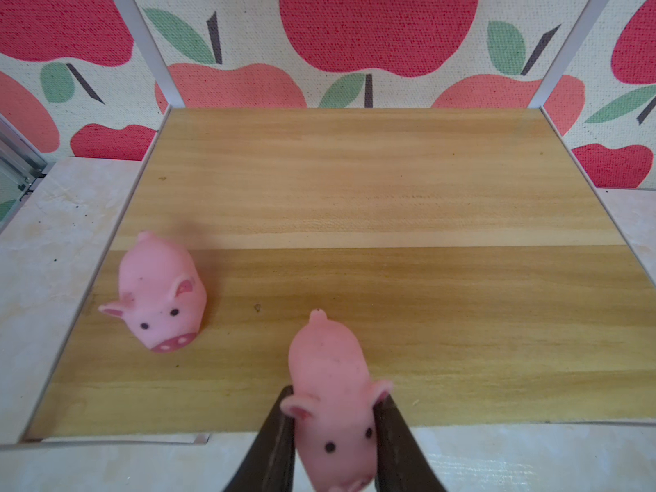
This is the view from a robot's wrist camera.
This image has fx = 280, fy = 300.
I need to know: is the standing pig near (160, 294) nearer the camera than the spot at (448, 283) is?
Answer: yes
At what distance from the camera does the soft pink pig near (331, 429) appear? (in m) Roughly is fine.
Answer: 0.08 m
Is the camera more than 0.2 m away from the spot at (191, 22)?
Answer: yes
Please verify whether the lens is less than 0.2 m from the spot at (25, 469).
Answer: no
Which sits closer to the camera, the spot at (57, 411) or the spot at (311, 411), in this frame?
Answer: the spot at (311, 411)
The spot at (43, 227) is less than 0.76 m from camera, true?
Answer: yes
